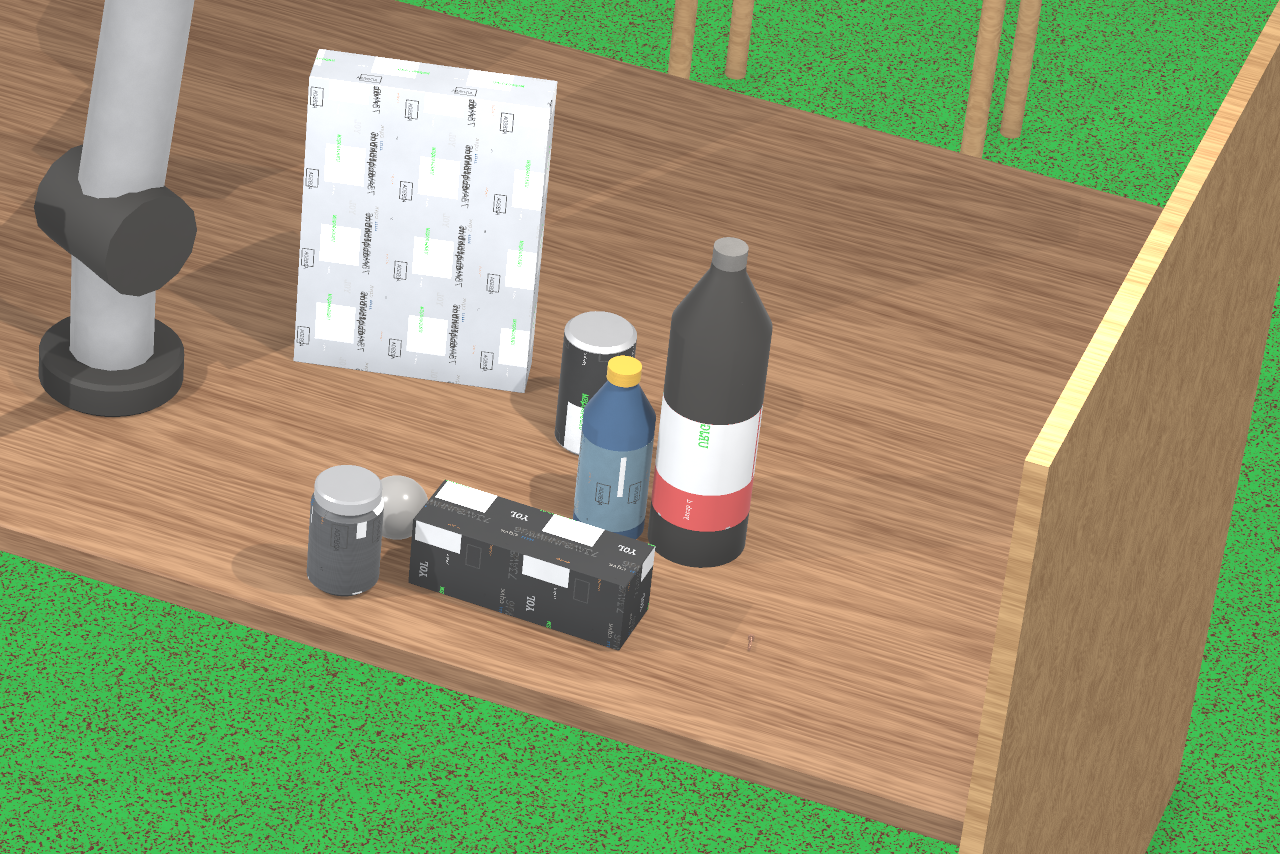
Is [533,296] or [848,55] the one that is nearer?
[533,296]

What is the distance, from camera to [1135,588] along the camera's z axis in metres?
4.261

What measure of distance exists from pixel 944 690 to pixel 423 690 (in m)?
1.193

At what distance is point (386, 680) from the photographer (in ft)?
16.557

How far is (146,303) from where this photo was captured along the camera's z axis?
415.5 cm

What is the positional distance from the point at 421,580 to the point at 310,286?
362 millimetres

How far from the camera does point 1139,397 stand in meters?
3.947

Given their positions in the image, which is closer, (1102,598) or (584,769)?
(1102,598)

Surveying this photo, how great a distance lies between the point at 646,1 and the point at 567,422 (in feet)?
7.303

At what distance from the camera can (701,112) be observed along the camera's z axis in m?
4.710

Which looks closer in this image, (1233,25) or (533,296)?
(533,296)

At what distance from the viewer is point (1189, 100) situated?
6236 mm

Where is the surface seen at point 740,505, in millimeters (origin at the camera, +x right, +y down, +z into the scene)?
(89, 69, 4049)

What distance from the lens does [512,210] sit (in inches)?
163.59

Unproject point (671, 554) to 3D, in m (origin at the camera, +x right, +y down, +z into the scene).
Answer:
(0.028, 0.113, 4.070)

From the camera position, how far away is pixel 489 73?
4132 mm

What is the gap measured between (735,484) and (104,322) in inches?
23.54
